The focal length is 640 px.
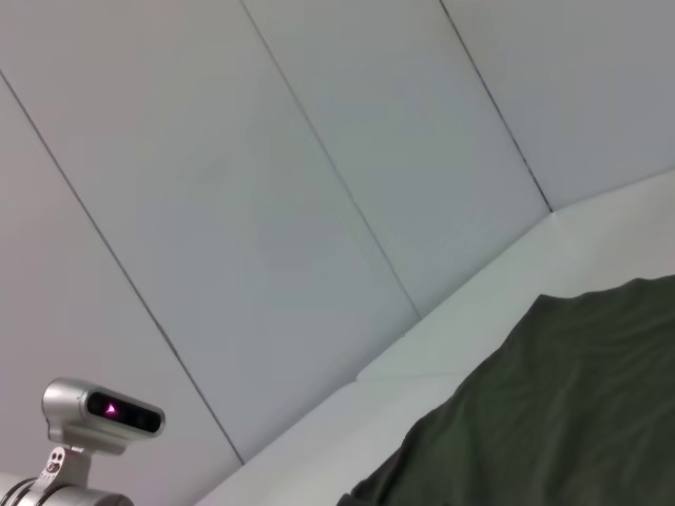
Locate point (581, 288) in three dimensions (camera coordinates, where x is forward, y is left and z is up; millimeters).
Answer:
(803, -297, -40)

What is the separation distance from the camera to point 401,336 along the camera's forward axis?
1.086m

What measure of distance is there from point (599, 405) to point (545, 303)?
0.969ft

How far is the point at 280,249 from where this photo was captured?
3.384 feet

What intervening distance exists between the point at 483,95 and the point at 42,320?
903mm

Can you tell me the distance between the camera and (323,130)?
1.110 metres

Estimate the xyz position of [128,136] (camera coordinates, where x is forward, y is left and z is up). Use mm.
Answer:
(944, 316, 176)

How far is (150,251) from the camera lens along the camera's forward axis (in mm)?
930

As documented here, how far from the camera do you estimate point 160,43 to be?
989 mm

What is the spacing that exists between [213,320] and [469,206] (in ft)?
1.812

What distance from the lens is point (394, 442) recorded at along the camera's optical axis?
0.687 meters

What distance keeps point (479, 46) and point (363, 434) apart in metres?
0.833

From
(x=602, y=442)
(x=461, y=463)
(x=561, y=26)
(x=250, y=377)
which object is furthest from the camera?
(x=561, y=26)

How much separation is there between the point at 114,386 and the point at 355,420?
13.02 inches

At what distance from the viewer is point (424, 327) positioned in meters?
1.046

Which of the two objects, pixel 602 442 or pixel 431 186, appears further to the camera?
pixel 431 186

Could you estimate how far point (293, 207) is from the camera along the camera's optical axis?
3.469 feet

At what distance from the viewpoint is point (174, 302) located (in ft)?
3.062

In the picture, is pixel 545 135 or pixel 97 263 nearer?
pixel 97 263

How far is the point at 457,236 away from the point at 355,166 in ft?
0.790

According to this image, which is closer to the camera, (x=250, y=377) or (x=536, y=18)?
(x=250, y=377)

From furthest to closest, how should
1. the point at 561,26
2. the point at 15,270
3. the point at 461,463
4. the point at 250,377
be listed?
the point at 561,26 > the point at 250,377 > the point at 15,270 > the point at 461,463

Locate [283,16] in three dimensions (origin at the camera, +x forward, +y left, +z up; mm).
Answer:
(1103, 104, 412)
